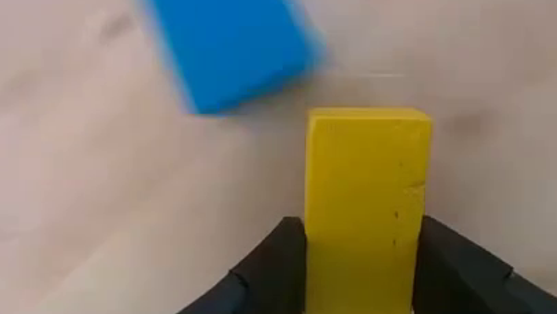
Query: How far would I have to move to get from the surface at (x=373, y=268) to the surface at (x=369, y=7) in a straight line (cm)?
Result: 6.6
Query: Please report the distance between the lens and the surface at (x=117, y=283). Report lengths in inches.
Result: 5.0
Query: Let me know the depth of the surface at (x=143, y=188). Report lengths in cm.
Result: 12.3
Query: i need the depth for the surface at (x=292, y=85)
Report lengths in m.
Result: 0.118
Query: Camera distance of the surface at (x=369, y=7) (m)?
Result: 0.115
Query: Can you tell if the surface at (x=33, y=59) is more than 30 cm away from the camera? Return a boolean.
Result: False
